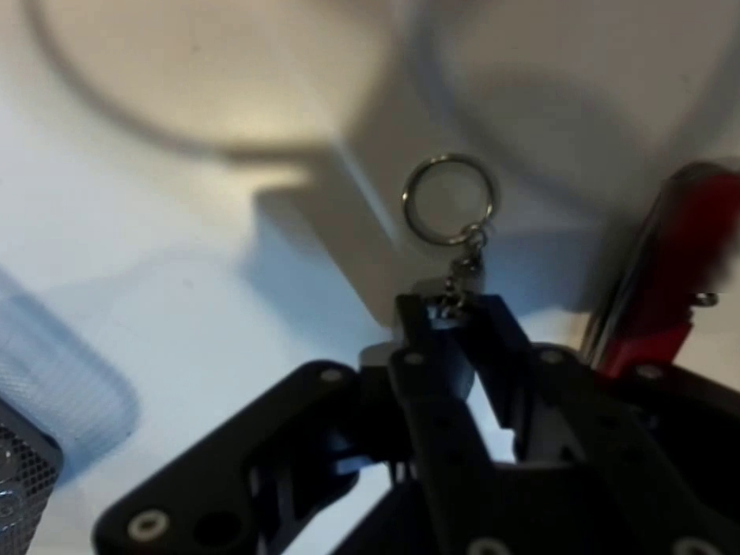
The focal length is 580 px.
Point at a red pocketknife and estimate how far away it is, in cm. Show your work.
Pixel: (681, 259)
Endpoints: (632, 248), (717, 294)
Apparent span = sqrt((717 - 632)**2 + (294 - 248)**2) = 97 px
Real span ~ 2.8 cm
Depth = focal length * real span / apparent span = 580 * 2.8 / 97 = 16.7 cm
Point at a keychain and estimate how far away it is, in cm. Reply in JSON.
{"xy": [469, 253], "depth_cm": 16.7}
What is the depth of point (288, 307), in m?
0.17
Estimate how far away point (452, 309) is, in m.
0.16
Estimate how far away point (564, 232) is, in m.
0.17
